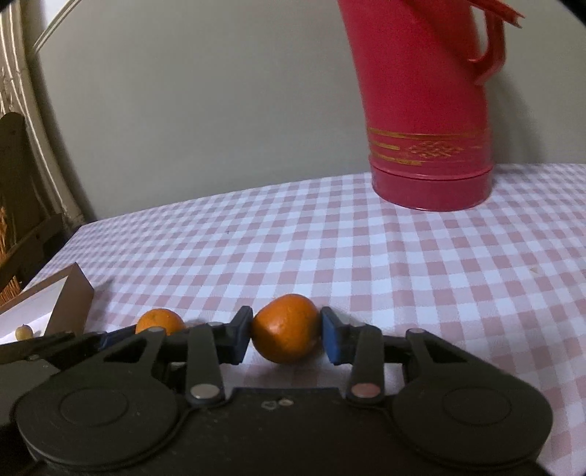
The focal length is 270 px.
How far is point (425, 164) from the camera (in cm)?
22.6
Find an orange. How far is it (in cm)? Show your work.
Position in the image: (285, 331)
Endpoints: (254, 345), (319, 313)
Size in pixels = √((319 − 254)² + (345 − 313)²) = 72 px
Actual size ≈ 3.5 cm
Depth = focal length × actual size ÷ size in pixels = 270 × 3.5 ÷ 72 = 13.1 cm
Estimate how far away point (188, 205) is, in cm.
43.0
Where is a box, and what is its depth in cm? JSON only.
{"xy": [68, 308], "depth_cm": 20.9}
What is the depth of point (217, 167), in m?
0.443
